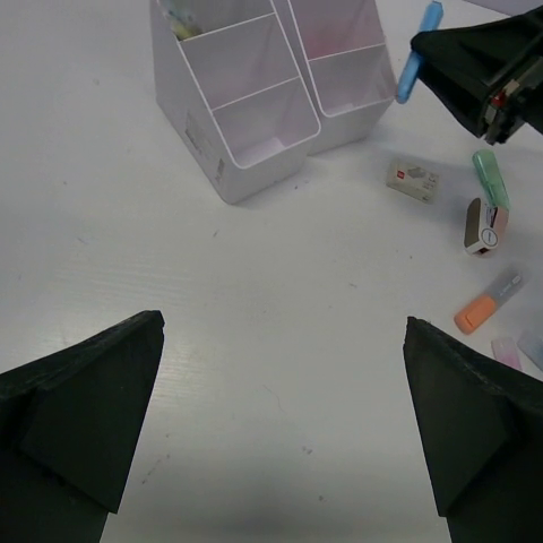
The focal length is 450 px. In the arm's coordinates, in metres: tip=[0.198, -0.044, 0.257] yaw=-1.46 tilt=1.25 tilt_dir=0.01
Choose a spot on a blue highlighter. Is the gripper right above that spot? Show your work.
Blue highlighter: pixel (403, 91)
Where the gripper would land: (205, 393)
Gap right in the image ≈ 0.124 m
Gap up in the image ≈ 0.228 m
Image right, in the arm's axes = (cos(yaw), sin(yaw)) = (cos(-1.46), sin(-1.46)) = (0.111, -0.994)
Image up, in the arm's axes = (-sin(yaw), cos(yaw)) = (0.994, 0.111)
Move = gap right × image right + gap up × image up = 0.124 × (0.111, -0.994) + 0.228 × (0.994, 0.111) = (0.240, -0.098) m
Goal = tip + move = (0.198, -0.044) + (0.240, -0.098) = (0.438, -0.142) m
Distance to move = √(0.240² + (-0.098)²) = 0.259 m
Lined up (within 0.02 m)? 0.259 ≥ 0.02, so no
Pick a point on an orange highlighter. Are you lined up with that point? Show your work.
Orange highlighter: pixel (514, 277)
Where the gripper would land: (205, 393)
Gap right in the image ≈ 0.322 m
Gap up in the image ≈ 0.133 m
Image right, in the arm's axes = (cos(yaw), sin(yaw)) = (cos(-1.46), sin(-1.46)) = (0.111, -0.994)
Image up, in the arm's axes = (-sin(yaw), cos(yaw)) = (0.994, 0.111)
Move = gap right × image right + gap up × image up = 0.322 × (0.111, -0.994) + 0.133 × (0.994, 0.111) = (0.168, -0.305) m
Goal = tip + move = (0.198, -0.044) + (0.168, -0.305) = (0.366, -0.349) m
Distance to move = √(0.168² + (-0.305)²) = 0.348 m
Lined up (within 0.02 m)? 0.348 ≥ 0.02, so no
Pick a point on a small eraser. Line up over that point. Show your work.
Small eraser: pixel (407, 178)
Where the gripper would land: (205, 393)
Gap right in the image ≈ 0.195 m
Gap up in the image ≈ 0.232 m
Image right, in the arm's axes = (cos(yaw), sin(yaw)) = (cos(-1.46), sin(-1.46)) = (0.111, -0.994)
Image up, in the arm's axes = (-sin(yaw), cos(yaw)) = (0.994, 0.111)
Move = gap right × image right + gap up × image up = 0.195 × (0.111, -0.994) + 0.232 × (0.994, 0.111) = (0.252, -0.168) m
Goal = tip + move = (0.198, -0.044) + (0.252, -0.168) = (0.450, -0.212) m
Distance to move = √(0.252² + (-0.168)²) = 0.303 m
Already lined up (within 0.02 m)? 0.303 ≥ 0.02, so no
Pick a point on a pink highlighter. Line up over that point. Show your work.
Pink highlighter: pixel (506, 351)
Where the gripper would land: (205, 393)
Gap right in the image ≈ 0.306 m
Gap up in the image ≈ 0.053 m
Image right, in the arm's axes = (cos(yaw), sin(yaw)) = (cos(-1.46), sin(-1.46)) = (0.111, -0.994)
Image up, in the arm's axes = (-sin(yaw), cos(yaw)) = (0.994, 0.111)
Move = gap right × image right + gap up × image up = 0.306 × (0.111, -0.994) + 0.053 × (0.994, 0.111) = (0.087, -0.298) m
Goal = tip + move = (0.198, -0.044) + (0.087, -0.298) = (0.285, -0.342) m
Distance to move = √(0.087² + (-0.298)²) = 0.310 m
Already lined up (within 0.02 m)? 0.310 ≥ 0.02, so no
